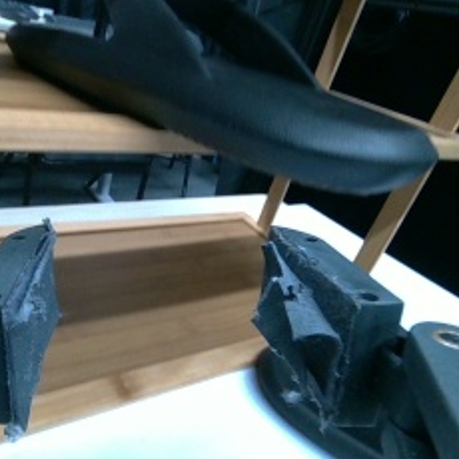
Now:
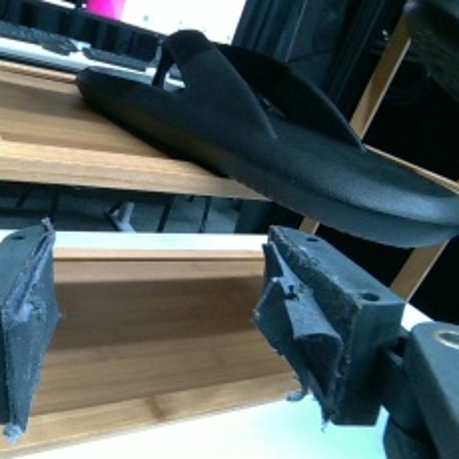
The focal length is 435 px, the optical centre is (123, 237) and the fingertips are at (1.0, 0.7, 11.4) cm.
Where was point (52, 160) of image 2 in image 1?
out of view
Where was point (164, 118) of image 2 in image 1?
[91, 68]
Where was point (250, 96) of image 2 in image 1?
[184, 34]
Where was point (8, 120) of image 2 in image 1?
out of view
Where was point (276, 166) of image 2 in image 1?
[215, 111]
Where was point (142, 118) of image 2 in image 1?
[69, 71]
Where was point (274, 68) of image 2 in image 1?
[220, 7]
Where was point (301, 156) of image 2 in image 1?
[240, 97]
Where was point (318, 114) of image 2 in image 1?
[269, 54]
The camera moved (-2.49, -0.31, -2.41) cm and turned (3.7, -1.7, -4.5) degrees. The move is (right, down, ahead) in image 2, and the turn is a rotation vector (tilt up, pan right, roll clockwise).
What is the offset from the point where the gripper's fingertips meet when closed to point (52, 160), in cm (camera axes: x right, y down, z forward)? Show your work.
Same point in image 1: out of view, so can't triangulate
Depth by eye ≈ 17.2 cm
Right of the camera = (x - centre x) * depth / focal length = (52 - 123) * 17.2 / 435 = -2.8 cm
Down from the camera = (y - centre y) * depth / focal length = (160 - 237) * 17.2 / 435 = -3.0 cm
From the fingertips = (right, down, depth) - fingertips = (-2.8, -3.0, 17.2) - (1.0, 0.7, 11.4) = (-3.8, -3.7, 5.8) cm
Would closing now pinch that exact spot? no
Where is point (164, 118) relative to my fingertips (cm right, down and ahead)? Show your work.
Same point in image 1: (91, 68)
Lens distortion: small
Corrected for the turn = (91, 68) rotated by (-3.7, 1.7, 4.5) degrees = (116, 98)
Parallax in x = 116 - 164 = -48 px
Pixels from centre = 116 - 123 = -7 px
Depth = (focal length * move right - pixels from centre * move ahead) / parallax = (435 * (-2.49) - (-7) * (-2.41)) / (-48) = (-1083.15 - 16.87) / (-48) = -1100.02 / (-48) = 22.9 cm
Right of the camera = (x - centre x) * depth / focal length = (164 - 123) * 22.9 / 435 = 2.2 cm
Down from the camera = (y - centre y) * depth / focal length = (118 - 237) * 22.9 / 435 = -6.3 cm
From the fingertips = (right, down, depth) - fingertips = (2.2, -6.3, 22.9) - (1.0, 0.7, 11.4) = (1.2, -7.0, 11.5) cm
Would closing now pinch that exact spot? no
